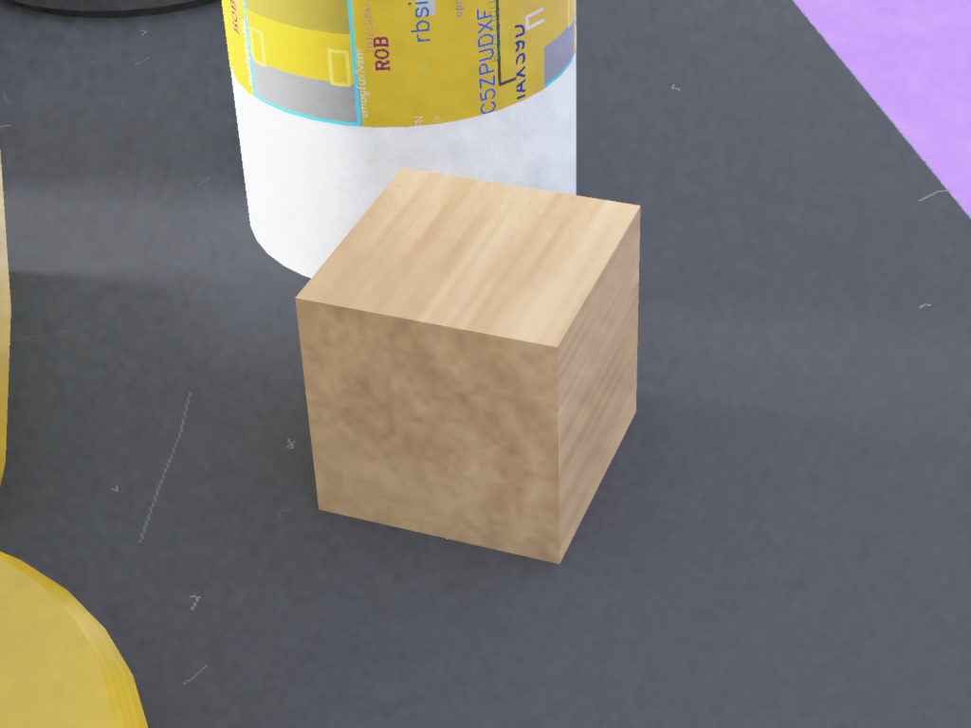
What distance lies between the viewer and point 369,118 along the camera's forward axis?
0.360m

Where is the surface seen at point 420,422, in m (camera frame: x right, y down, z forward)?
(-0.011, 0.010, 0.305)

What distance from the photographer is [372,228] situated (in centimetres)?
31.7

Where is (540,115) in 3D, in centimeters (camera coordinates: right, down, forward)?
(1.2, -5.2, 37.6)

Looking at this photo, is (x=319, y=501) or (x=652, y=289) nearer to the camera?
(x=319, y=501)

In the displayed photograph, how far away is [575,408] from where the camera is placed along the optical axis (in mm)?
303

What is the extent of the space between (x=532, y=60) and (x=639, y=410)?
0.251 ft

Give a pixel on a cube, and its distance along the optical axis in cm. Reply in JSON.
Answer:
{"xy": [473, 360], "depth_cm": 29.3}

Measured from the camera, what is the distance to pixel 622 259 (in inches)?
12.41

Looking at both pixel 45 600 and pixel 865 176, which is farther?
pixel 865 176

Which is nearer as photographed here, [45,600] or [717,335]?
[45,600]

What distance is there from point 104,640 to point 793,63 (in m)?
0.278

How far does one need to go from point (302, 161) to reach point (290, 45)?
0.087 ft

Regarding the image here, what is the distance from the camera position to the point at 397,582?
0.310m

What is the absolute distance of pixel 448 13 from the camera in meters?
0.349

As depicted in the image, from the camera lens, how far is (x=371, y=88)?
1.170 feet

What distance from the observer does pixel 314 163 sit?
14.62 inches

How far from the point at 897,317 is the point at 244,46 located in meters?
0.147
